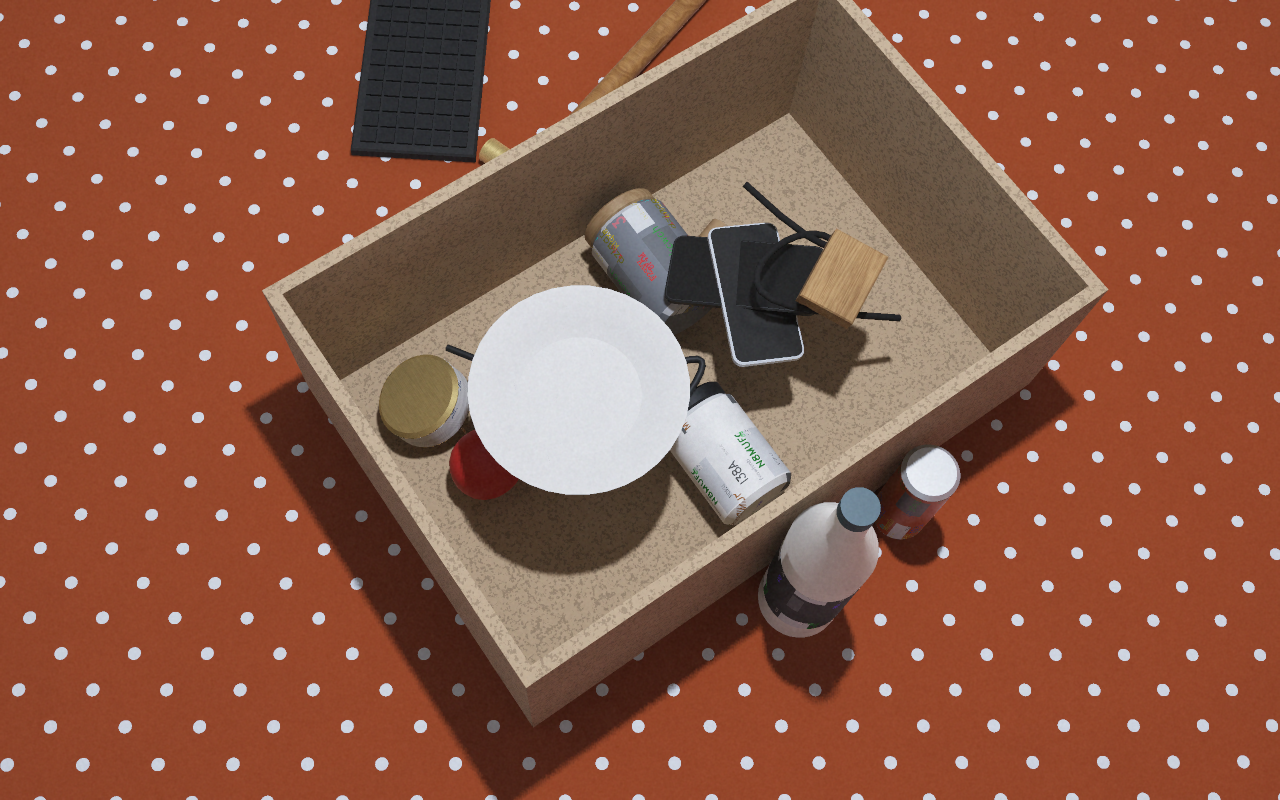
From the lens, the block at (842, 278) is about 1.2 meters away.
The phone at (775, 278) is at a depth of 1.3 meters.
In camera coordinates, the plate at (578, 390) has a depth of 1.2 meters.
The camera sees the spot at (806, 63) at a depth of 1.4 meters.
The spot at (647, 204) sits 1.3 meters from the camera.
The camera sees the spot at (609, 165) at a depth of 1.3 meters.
